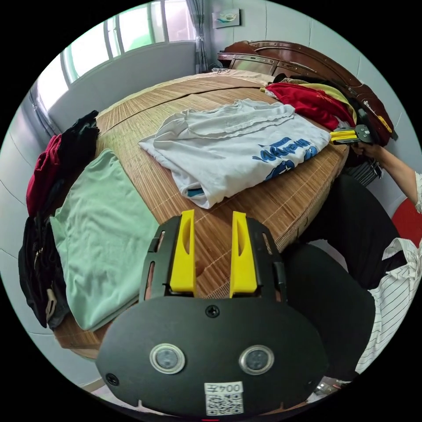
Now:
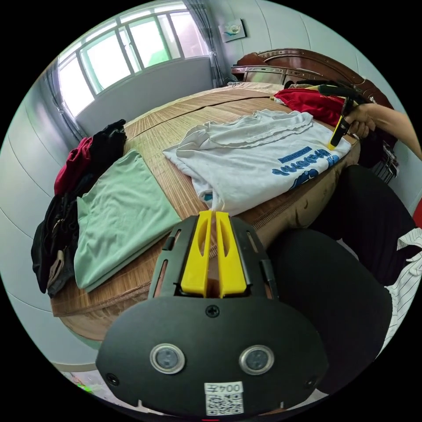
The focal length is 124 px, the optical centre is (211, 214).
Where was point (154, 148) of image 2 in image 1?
[132, 145]
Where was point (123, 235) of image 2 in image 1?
[114, 272]
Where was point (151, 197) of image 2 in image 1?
[138, 222]
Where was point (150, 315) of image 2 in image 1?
on the gripper
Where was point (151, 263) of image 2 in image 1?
hidden
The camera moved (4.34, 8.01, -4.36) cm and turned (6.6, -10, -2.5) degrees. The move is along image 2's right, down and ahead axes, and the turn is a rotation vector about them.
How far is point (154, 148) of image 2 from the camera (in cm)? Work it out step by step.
Match in image 1: (132, 145)
Lens distortion: too large to triangulate
Depth: about 45.1 cm
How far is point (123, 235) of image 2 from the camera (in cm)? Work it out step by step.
Match in image 1: (114, 272)
Lens distortion: too large to triangulate
Depth: about 24.9 cm
